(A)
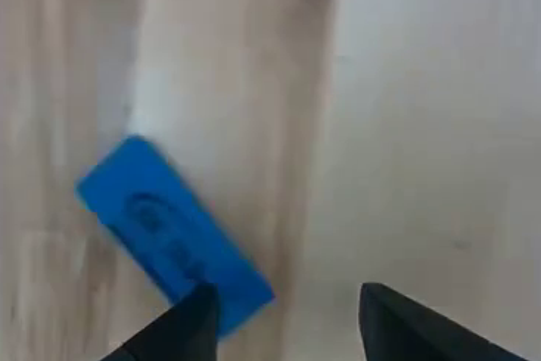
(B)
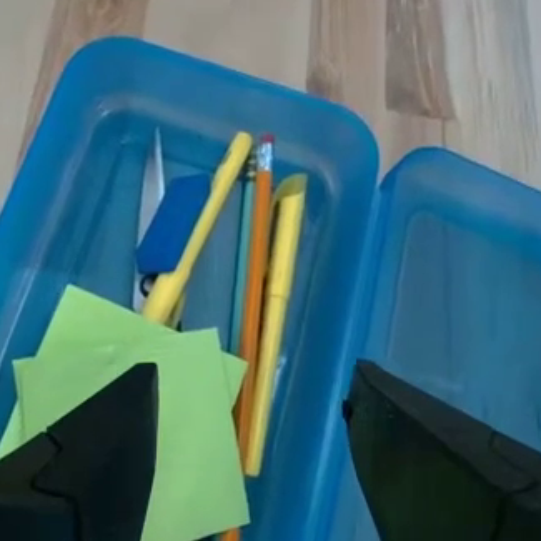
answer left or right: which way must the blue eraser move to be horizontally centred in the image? right
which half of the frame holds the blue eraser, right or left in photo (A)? left
